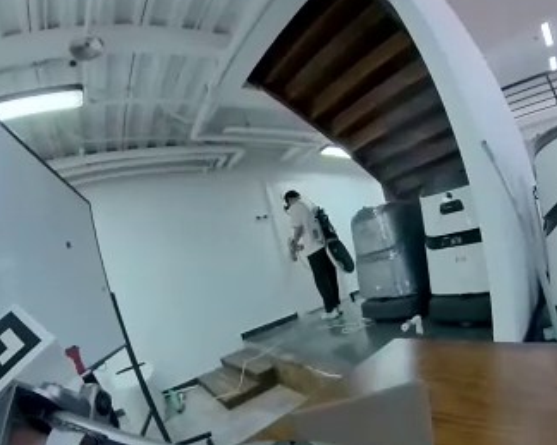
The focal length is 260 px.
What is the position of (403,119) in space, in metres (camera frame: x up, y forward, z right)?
(0.965, 2.244, 1.065)

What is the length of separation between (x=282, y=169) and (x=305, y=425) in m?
3.972

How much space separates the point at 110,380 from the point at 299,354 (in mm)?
1702

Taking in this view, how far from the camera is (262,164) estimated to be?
383.4cm

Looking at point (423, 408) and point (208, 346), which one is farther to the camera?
point (208, 346)

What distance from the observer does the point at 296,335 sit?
249.2 centimetres

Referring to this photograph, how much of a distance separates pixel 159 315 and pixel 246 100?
2308mm

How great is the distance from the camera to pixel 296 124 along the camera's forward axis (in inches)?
130.63

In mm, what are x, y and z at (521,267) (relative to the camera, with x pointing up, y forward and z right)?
(-125, 967, 1164)

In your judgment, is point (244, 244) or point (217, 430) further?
point (244, 244)

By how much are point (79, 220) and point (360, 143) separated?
2415mm

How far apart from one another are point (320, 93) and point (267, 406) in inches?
107.28

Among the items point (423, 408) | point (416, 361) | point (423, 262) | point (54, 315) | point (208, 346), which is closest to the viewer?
point (423, 408)

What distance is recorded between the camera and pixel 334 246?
303.8cm

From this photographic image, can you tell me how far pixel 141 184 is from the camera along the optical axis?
9.673ft

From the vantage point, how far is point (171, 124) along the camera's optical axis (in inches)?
112.32

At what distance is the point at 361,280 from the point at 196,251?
187.3cm

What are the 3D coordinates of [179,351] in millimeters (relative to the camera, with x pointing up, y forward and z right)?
(-1340, 2515, -1115)

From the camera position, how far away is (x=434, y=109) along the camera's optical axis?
2.079m

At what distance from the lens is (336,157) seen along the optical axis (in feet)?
15.137

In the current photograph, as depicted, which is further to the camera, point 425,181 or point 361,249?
point 425,181

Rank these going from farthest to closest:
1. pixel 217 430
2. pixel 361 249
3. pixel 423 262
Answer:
pixel 361 249, pixel 423 262, pixel 217 430

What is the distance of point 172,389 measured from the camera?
231.4cm
